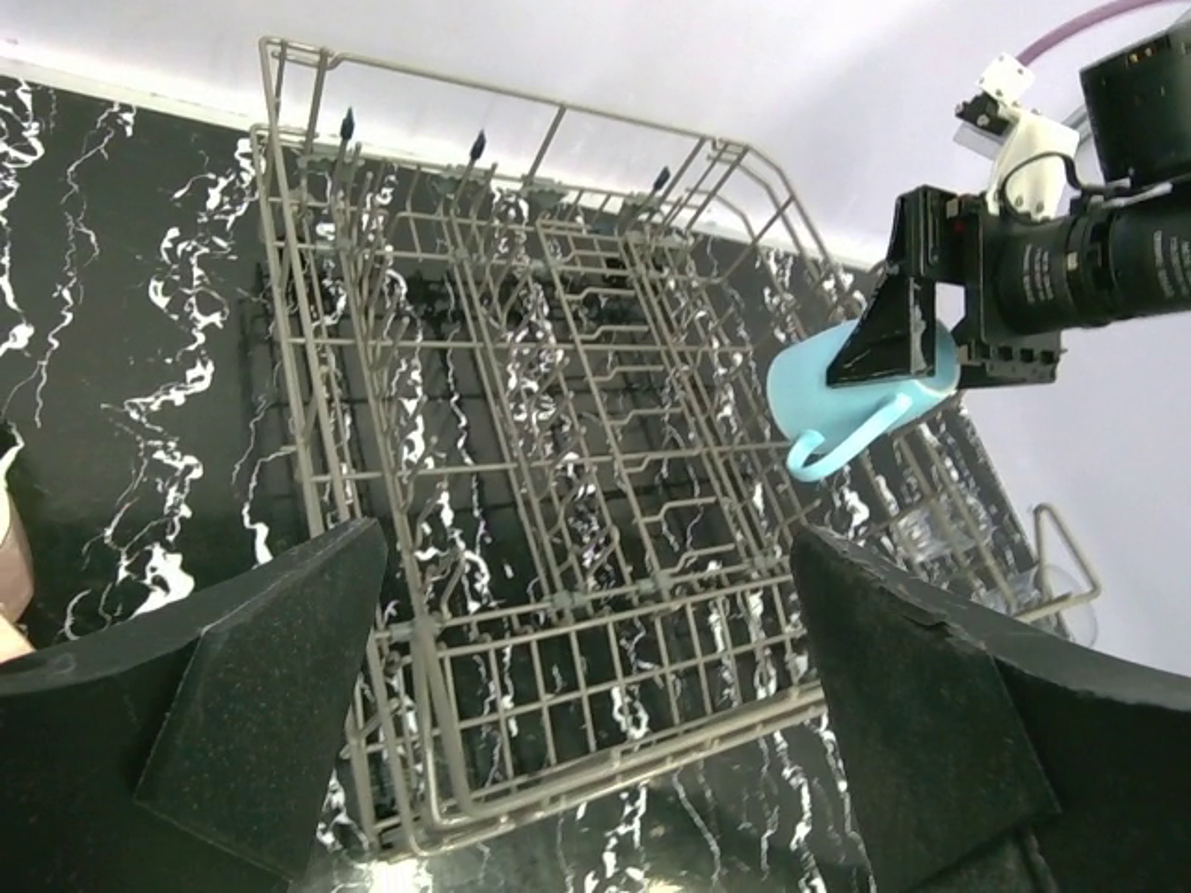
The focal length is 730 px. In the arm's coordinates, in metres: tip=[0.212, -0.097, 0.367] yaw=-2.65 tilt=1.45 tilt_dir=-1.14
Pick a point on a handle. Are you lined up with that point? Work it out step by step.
Handle: pixel (896, 408)
Spot straight below the gripper: (334, 785)
Error right in the image ≈ 0.261 m
Error up in the image ≈ 0.201 m
Image right, in the arm's axes = (cos(yaw), sin(yaw)) = (cos(-2.65), sin(-2.65)) = (-0.882, -0.472)
Image up, in the arm's axes = (-sin(yaw), cos(yaw)) = (0.472, -0.882)
Move = error right × image right + error up × image up = 0.261 × (-0.882, -0.472) + 0.201 × (0.472, -0.882) = (-0.135, -0.300) m
Target = tip + move = (0.212, -0.097) + (-0.135, -0.300) = (0.077, -0.397) m
Distance to move = √((-0.135)² + (-0.300)²) = 0.329 m
Lined up (within 0.02 m)? 0.329 ≥ 0.02, so no
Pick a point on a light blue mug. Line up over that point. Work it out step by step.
Light blue mug: pixel (829, 423)
Spot straight below the gripper: (334, 785)
Error right in the image ≈ 0.245 m
Error up in the image ≈ 0.211 m
Image right, in the arm's axes = (cos(yaw), sin(yaw)) = (cos(-2.65), sin(-2.65)) = (-0.882, -0.472)
Image up, in the arm's axes = (-sin(yaw), cos(yaw)) = (0.472, -0.882)
Move = error right × image right + error up × image up = 0.245 × (-0.882, -0.472) + 0.211 × (0.472, -0.882) = (-0.116, -0.302) m
Target = tip + move = (0.212, -0.097) + (-0.116, -0.302) = (0.096, -0.399) m
Distance to move = √((-0.116)² + (-0.302)²) = 0.324 m
Lined up before moving (within 0.02 m)? 0.324 ≥ 0.02, so no
